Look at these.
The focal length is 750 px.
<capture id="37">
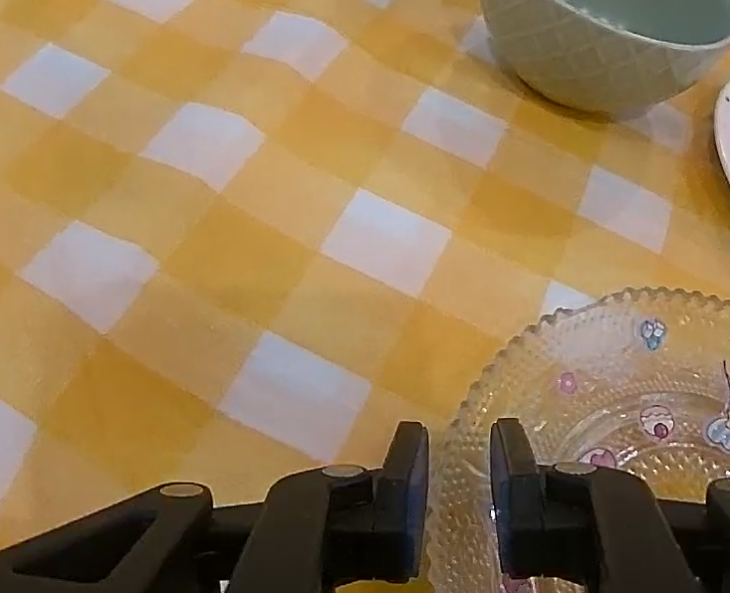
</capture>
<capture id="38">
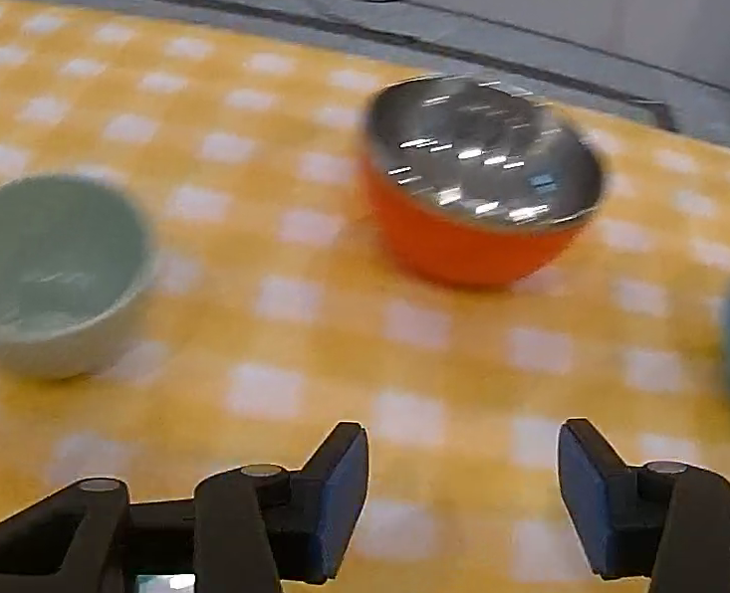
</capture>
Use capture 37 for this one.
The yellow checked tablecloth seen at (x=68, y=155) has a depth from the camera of 20 cm.
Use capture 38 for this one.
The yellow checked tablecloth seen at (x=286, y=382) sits 31 cm from the camera.
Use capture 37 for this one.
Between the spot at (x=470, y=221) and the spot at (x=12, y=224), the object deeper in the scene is the spot at (x=470, y=221).
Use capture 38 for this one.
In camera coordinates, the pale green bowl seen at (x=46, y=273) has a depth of 31 cm.
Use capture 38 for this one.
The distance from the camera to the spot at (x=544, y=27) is 156 cm.
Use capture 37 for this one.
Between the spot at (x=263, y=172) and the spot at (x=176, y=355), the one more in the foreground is the spot at (x=176, y=355).
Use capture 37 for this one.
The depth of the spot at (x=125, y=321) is 18 cm.
